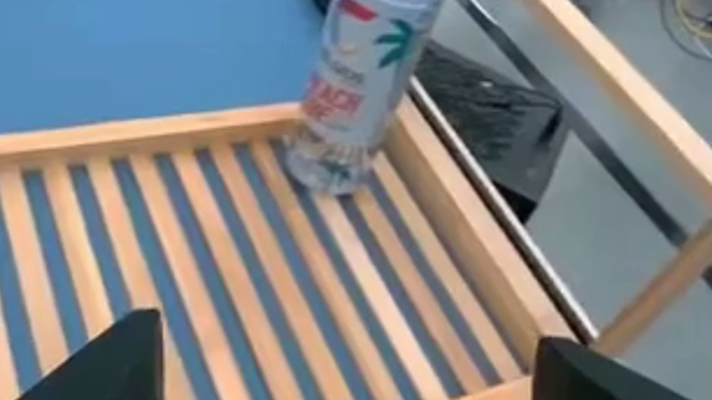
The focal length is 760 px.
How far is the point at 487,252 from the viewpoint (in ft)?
1.54

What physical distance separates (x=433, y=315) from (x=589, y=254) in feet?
4.80

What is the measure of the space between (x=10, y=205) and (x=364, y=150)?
21.1 cm

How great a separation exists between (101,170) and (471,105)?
0.72 metres

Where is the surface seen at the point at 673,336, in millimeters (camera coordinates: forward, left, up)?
(1711, -707, -307)

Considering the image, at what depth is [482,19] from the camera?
97.27 inches

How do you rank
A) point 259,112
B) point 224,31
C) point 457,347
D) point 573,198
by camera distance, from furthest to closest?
point 573,198 → point 224,31 → point 259,112 → point 457,347

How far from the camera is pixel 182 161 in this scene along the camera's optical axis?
47.9cm

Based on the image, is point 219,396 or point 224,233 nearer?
point 219,396

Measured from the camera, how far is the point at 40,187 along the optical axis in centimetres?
43.5

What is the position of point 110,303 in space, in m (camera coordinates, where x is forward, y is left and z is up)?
(0.397, 0.133, -0.056)

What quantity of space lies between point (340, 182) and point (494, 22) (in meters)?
2.11

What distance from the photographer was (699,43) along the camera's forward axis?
2752 millimetres

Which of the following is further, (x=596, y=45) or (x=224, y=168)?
(x=224, y=168)

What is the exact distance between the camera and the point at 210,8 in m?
0.60

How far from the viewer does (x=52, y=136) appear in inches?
17.50

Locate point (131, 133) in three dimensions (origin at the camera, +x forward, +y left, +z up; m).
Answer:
(0.463, 0.140, 0.041)

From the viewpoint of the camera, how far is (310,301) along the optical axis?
43.9 cm

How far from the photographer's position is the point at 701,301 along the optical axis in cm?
181.7

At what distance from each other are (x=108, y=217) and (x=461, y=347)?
22.0 cm

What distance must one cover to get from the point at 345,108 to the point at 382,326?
12.8 centimetres

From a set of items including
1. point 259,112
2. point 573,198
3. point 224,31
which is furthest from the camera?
point 573,198

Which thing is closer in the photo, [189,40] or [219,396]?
[219,396]
